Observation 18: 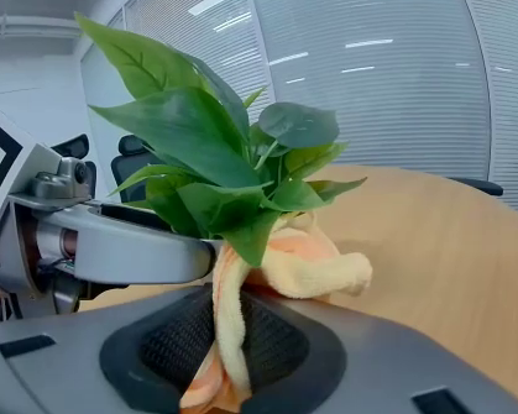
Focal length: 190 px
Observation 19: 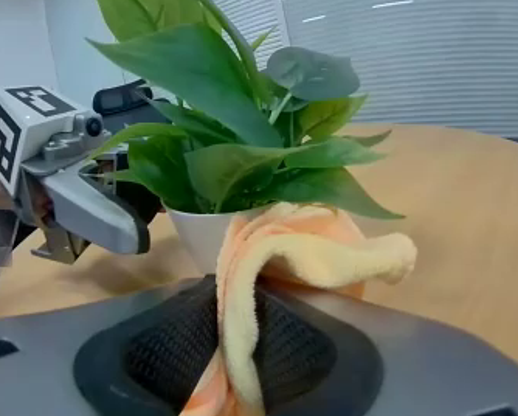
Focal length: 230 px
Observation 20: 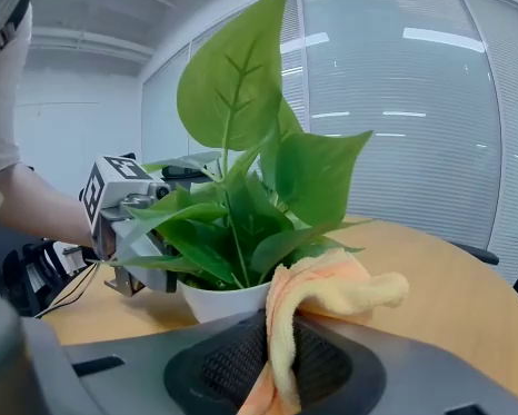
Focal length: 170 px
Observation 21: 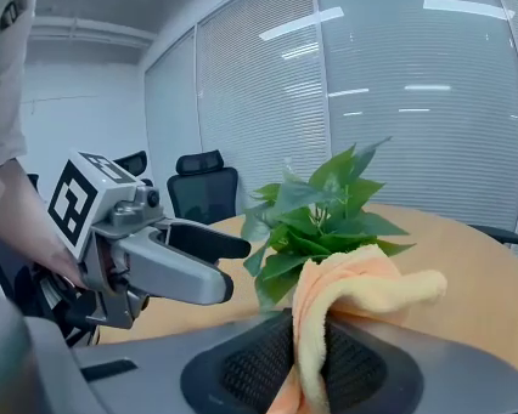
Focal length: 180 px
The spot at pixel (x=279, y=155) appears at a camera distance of 1163 mm.
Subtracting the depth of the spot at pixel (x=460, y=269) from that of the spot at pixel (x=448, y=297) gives -38 mm.
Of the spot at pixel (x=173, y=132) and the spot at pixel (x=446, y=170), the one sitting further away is the spot at pixel (x=173, y=132).
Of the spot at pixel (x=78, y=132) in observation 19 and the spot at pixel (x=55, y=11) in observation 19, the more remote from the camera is the spot at pixel (x=55, y=11) in observation 19.
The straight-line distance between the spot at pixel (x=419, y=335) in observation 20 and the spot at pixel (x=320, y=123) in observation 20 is 993 mm.
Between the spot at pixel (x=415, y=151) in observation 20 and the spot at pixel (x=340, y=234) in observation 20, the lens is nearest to the spot at pixel (x=340, y=234) in observation 20.
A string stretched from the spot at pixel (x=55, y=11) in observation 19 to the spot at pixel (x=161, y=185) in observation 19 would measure 2666 mm.
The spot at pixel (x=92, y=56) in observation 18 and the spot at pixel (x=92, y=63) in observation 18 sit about 95 mm from each other.
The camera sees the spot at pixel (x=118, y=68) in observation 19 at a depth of 1195 mm.
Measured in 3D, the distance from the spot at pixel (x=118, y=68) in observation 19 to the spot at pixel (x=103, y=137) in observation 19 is 1510 mm.
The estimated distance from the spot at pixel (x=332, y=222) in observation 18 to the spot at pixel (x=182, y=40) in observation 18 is 1379 mm.
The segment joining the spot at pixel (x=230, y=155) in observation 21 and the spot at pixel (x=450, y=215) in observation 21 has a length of 1486 mm.
